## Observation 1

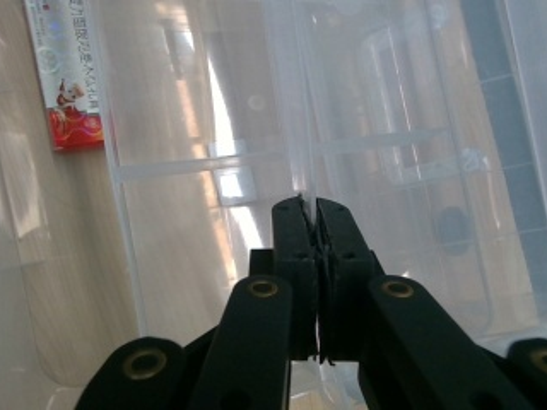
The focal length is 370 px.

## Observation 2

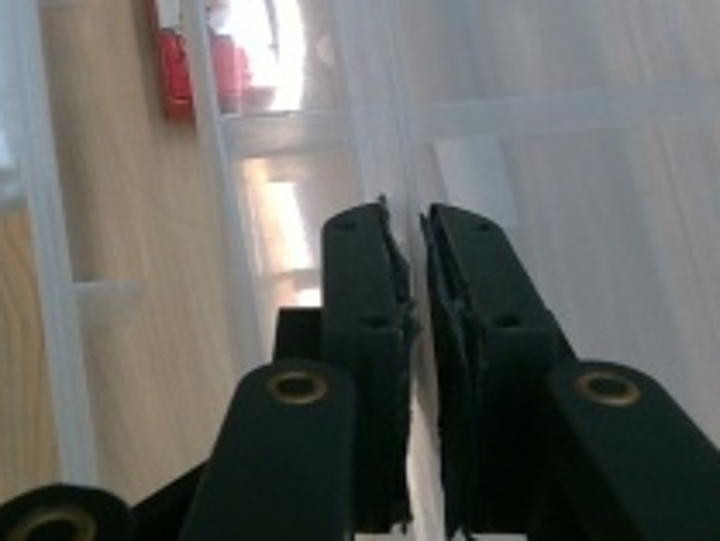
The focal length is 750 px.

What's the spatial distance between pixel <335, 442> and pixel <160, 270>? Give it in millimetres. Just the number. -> 215
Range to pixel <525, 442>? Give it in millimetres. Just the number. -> 81
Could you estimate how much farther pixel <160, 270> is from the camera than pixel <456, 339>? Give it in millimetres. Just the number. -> 184
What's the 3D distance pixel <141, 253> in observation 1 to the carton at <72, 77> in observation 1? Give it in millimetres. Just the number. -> 131
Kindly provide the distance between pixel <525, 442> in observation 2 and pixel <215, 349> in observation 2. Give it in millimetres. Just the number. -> 203
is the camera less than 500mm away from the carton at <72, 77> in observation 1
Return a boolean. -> True
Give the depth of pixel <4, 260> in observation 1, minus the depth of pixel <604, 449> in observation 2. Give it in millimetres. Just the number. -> 182
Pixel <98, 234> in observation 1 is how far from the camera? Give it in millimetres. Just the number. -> 269
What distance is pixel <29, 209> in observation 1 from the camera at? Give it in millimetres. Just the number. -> 256
